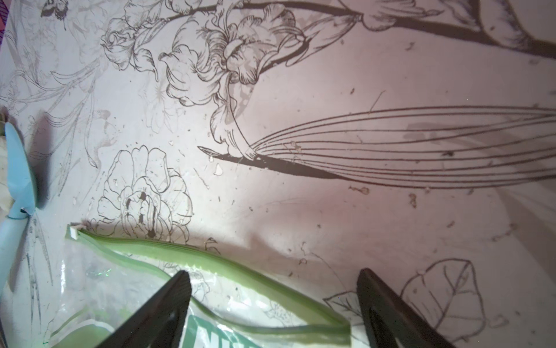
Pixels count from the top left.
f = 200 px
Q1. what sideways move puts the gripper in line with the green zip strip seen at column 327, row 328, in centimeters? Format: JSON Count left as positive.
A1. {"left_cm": -2.8}

